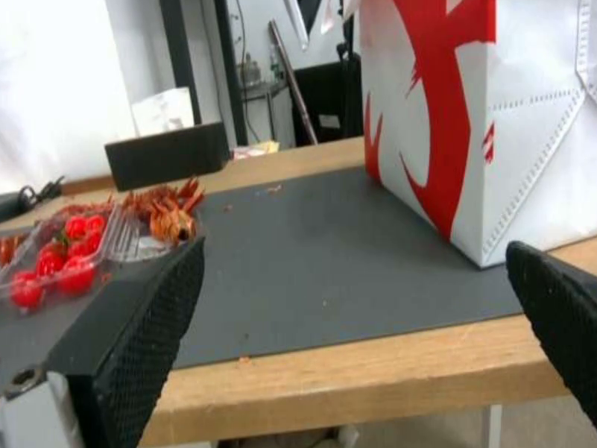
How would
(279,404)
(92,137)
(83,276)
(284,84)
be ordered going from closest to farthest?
(279,404)
(83,276)
(92,137)
(284,84)

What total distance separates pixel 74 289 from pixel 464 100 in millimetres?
392

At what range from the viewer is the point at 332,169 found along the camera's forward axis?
0.618 m

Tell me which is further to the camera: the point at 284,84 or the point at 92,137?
the point at 284,84

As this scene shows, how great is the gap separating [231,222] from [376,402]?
0.320 metres

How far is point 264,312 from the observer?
28.5 cm

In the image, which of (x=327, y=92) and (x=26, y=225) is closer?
(x=26, y=225)

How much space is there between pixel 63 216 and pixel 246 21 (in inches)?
94.19

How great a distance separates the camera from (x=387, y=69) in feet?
1.282

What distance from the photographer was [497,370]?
18.9 centimetres

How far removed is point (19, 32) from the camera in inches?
32.76

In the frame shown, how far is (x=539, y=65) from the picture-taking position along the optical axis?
24.3 cm

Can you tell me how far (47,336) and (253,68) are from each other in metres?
1.768

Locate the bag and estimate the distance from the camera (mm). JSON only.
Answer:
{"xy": [531, 105], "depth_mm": 248}

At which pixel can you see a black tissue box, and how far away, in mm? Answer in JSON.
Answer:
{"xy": [168, 155], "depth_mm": 767}

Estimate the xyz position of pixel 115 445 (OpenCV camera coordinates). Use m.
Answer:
(-0.038, 0.034, 0.077)

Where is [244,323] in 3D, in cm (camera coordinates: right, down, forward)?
(-4.0, 5.7, 27.8)

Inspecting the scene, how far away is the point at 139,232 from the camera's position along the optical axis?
0.486 metres

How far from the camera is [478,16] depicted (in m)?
0.240
